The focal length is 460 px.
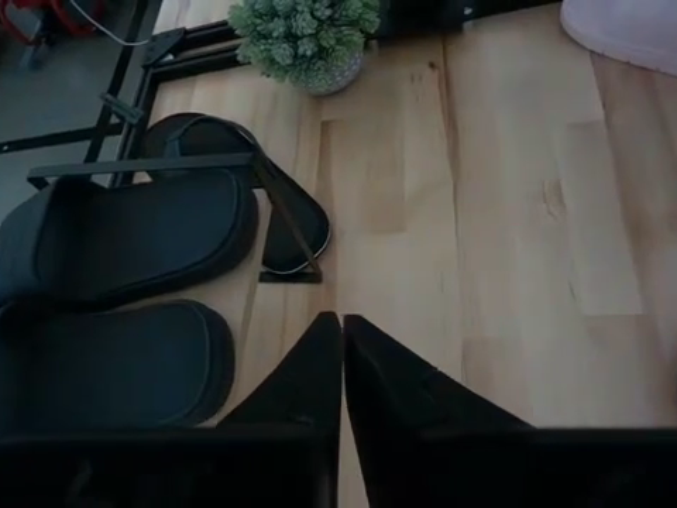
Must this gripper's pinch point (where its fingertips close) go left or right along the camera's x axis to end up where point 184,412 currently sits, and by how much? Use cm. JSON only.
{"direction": "left", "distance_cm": 8.4}

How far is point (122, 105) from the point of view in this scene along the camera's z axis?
23.10 inches

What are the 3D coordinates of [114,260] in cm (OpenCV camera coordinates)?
(-15.0, 0.4, 29.3)

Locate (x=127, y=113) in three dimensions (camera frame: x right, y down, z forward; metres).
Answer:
(-0.279, -0.186, 0.581)

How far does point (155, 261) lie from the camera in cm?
28.6

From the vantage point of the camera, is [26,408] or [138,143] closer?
[26,408]

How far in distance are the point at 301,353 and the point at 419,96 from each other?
48.9 cm

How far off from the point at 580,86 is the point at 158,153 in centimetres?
46.5

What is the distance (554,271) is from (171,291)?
0.312m

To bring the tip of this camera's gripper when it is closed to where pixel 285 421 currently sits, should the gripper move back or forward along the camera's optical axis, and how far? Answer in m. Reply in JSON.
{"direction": "back", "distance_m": 0.051}

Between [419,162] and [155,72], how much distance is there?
15.92 inches

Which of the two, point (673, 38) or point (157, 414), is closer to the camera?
point (157, 414)

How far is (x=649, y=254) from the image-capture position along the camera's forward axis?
39.1cm

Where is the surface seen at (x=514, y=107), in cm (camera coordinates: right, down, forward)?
(17.8, -15.0, 48.4)

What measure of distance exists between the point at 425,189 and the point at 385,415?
1.355ft

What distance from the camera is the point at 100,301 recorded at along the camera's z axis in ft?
0.923

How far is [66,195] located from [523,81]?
17.75 inches

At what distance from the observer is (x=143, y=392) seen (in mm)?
249

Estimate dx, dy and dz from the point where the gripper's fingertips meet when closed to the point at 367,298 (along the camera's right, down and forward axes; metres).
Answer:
(0.025, 0.021, 0.320)

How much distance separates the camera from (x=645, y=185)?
1.367 feet

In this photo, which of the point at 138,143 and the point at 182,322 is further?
the point at 138,143

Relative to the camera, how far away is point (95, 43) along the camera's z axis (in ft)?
8.171

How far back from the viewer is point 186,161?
312 millimetres

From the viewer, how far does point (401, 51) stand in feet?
1.823

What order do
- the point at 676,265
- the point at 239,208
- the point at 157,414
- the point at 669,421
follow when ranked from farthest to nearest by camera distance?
1. the point at 676,265
2. the point at 669,421
3. the point at 239,208
4. the point at 157,414

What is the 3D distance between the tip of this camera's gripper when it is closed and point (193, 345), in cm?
17.3

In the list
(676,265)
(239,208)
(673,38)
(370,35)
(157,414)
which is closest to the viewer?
(157,414)
